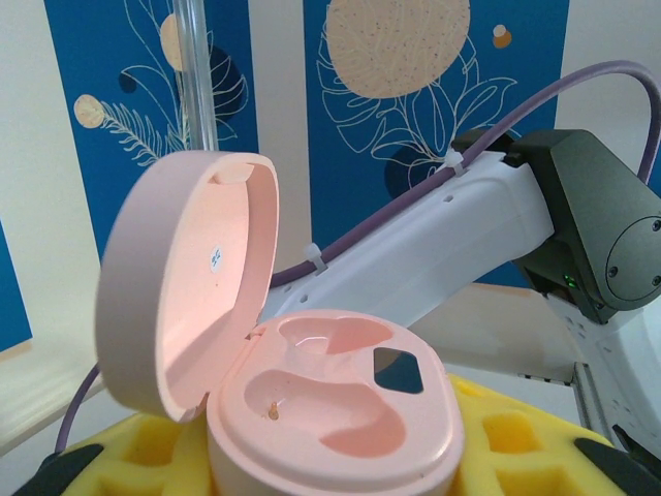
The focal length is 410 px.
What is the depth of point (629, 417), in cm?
32.4
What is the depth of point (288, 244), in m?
0.86
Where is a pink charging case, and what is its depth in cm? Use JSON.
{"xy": [326, 402], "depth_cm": 6.6}
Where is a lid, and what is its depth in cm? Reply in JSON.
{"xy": [187, 268], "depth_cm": 7.0}
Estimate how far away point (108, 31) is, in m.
0.64
